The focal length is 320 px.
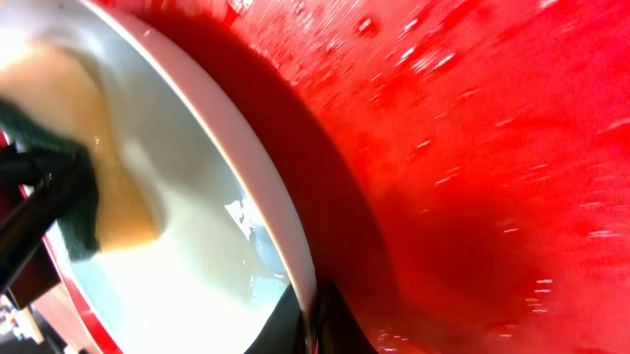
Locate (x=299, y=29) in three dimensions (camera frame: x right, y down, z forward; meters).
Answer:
(-0.003, -0.033, 0.071)

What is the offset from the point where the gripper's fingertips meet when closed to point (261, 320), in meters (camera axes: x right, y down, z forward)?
(-0.018, 0.017, 0.020)

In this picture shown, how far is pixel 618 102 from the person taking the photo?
47 mm

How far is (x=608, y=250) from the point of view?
0.054 meters

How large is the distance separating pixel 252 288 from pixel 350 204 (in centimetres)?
5.4

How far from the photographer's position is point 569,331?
6.2cm

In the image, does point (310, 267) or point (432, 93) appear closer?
point (432, 93)

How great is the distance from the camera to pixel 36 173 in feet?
0.395

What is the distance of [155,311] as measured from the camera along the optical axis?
15.6 centimetres

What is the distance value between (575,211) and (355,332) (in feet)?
0.148

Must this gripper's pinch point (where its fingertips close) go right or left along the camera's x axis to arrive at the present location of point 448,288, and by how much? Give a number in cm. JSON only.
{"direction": "right", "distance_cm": 3.2}

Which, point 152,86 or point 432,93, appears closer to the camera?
point 432,93

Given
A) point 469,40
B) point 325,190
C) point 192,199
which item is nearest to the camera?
point 469,40

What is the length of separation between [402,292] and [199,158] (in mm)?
70

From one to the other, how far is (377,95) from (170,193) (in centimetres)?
8.6

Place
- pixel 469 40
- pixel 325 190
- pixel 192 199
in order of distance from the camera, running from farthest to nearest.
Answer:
pixel 192 199
pixel 325 190
pixel 469 40

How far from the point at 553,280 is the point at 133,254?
0.532ft

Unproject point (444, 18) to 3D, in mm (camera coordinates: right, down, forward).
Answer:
(23, -27, 55)

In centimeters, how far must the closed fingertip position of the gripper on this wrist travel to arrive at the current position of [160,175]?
6.8

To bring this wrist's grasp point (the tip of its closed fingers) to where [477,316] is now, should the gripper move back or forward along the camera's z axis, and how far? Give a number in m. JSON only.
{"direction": "back", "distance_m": 0.023}

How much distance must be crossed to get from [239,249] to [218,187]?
0.022m

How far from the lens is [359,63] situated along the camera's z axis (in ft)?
0.218

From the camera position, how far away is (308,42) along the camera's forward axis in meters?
0.071

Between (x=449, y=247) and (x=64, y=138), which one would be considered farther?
(x=64, y=138)

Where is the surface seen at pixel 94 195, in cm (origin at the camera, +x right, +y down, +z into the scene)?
(-9.5, 0.8, 13.7)

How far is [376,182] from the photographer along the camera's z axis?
7.4cm

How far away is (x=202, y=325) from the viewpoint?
13.8 centimetres
